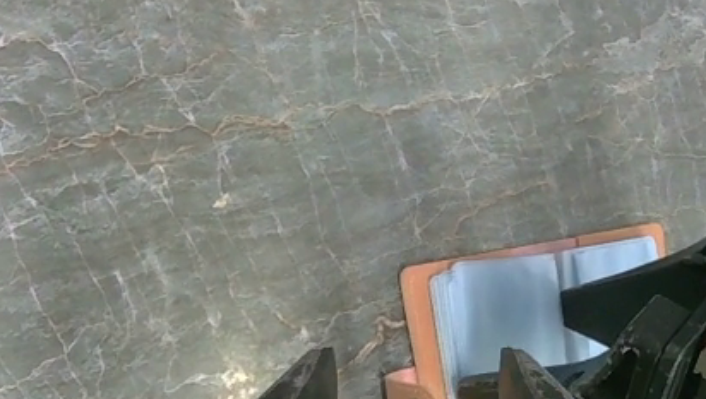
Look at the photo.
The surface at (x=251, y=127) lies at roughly 11.5 in from the camera.
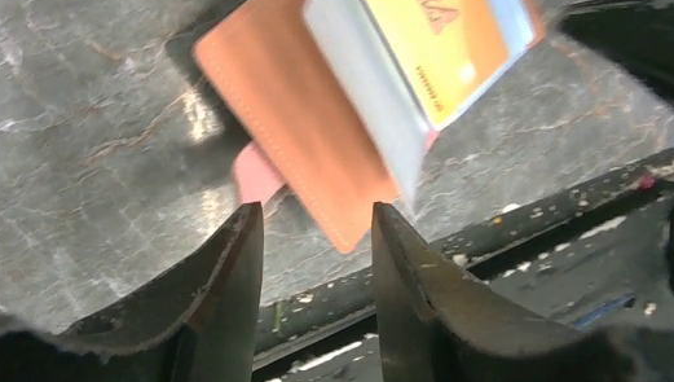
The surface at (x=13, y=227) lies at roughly 7.2 in from the camera.
